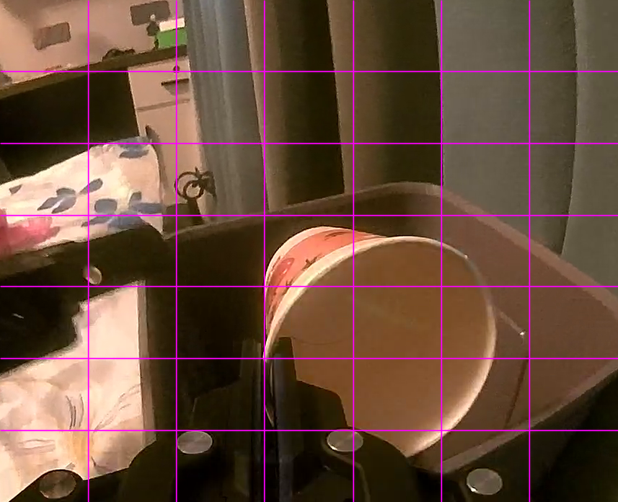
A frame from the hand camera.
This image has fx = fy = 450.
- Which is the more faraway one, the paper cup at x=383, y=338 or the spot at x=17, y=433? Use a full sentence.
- For the paper cup at x=383, y=338 versus the spot at x=17, y=433, the deeper object is the spot at x=17, y=433.
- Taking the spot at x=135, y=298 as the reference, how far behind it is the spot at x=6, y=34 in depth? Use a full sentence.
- Taking the spot at x=135, y=298 as the reference, the spot at x=6, y=34 is farther away by 119.1 cm.
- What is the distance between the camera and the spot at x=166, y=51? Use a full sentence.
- The camera sees the spot at x=166, y=51 at a depth of 131.6 cm.
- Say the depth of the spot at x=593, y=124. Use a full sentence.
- The distance from the camera to the spot at x=593, y=124 comes out to 18.7 cm.
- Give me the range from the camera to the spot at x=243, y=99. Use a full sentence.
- The distance from the camera to the spot at x=243, y=99 is 56.9 cm.
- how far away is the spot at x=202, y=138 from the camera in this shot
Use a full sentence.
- The z-distance from the camera to the spot at x=202, y=138 is 141.3 cm.
